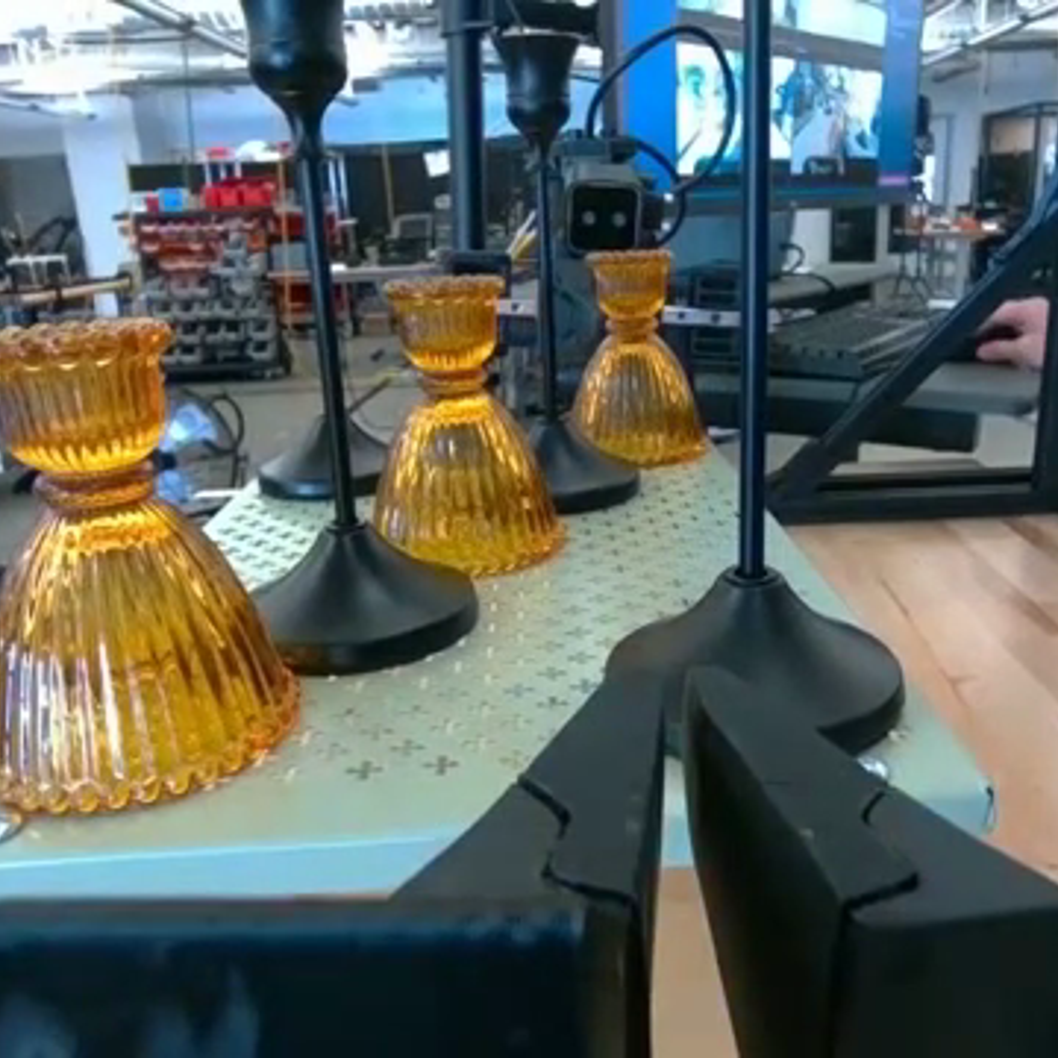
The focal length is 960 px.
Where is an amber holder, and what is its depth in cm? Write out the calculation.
Position in the image: (119, 574)
Edge pixels: (113, 322), (137, 806)
Size in the image = √((137 − 113)² + (806 − 322)²) = 485 px
True size ≈ 10.8 cm
Distance from the camera = focal length × true size ÷ size in the image = 960 × 10.8 ÷ 485 = 21.4 cm
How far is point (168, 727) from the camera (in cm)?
21.7
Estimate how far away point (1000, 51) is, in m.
3.287
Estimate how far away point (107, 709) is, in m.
0.212
